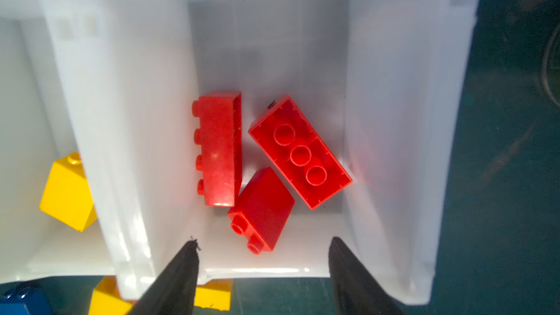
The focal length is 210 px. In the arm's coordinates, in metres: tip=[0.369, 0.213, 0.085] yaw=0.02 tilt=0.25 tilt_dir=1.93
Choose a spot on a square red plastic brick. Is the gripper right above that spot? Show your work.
Square red plastic brick: at (283, 133)
Where the gripper would land: (261, 204)
Error right in the image ≈ 0.013 m
Error up in the image ≈ 0.042 m
Image right, in the arm's axes = (cos(yaw), sin(yaw)) = (cos(0.02), sin(0.02)) = (1.000, 0.020)
Image up, in the arm's axes = (-sin(yaw), cos(yaw)) = (-0.020, 1.000)
Move = error right * image right + error up * image up = 0.013 * (1.000, 0.020) + 0.042 * (-0.020, 1.000) = (0.012, 0.042) m
Target = tip + move = (0.369, 0.213) + (0.012, 0.042) = (0.381, 0.255) m
Length of the move = sqrt(0.012^2 + 0.042^2) = 0.044 m
Lined up (within 0.02 m)? 0.044 >= 0.02, so no
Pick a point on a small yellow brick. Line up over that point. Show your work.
Small yellow brick: at (109, 308)
Where the gripper would land: (261, 204)
Error right in the image ≈ -0.120 m
Error up in the image ≈ -0.093 m
Image right, in the arm's axes = (cos(yaw), sin(yaw)) = (cos(0.02), sin(0.02)) = (1.000, 0.020)
Image up, in the arm's axes = (-sin(yaw), cos(yaw)) = (-0.020, 1.000)
Move = error right * image right + error up * image up = -0.120 * (1.000, 0.020) + (-0.093) * (-0.020, 1.000) = (-0.118, -0.095) m
Target = tip + move = (0.369, 0.213) + (-0.118, -0.095) = (0.251, 0.118) m
Length of the move = sqrt((-0.118)^2 + (-0.095)^2) = 0.151 m
Lined up to begin with (within 0.02 m)? 0.151 >= 0.02, so no
